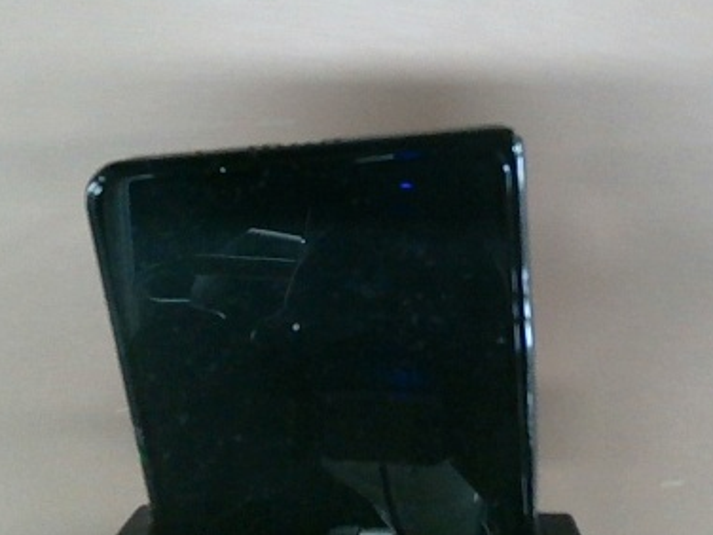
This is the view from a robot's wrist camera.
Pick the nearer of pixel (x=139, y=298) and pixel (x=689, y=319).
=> Pixel (x=139, y=298) is closest.
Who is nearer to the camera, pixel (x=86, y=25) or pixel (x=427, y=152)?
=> Pixel (x=427, y=152), by the look of it.
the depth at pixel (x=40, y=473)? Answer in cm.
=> About 23.2 cm.
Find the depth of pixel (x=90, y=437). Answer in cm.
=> Close to 22.7 cm.
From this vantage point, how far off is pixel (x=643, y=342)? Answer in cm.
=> Pixel (x=643, y=342) sits about 20.6 cm away.
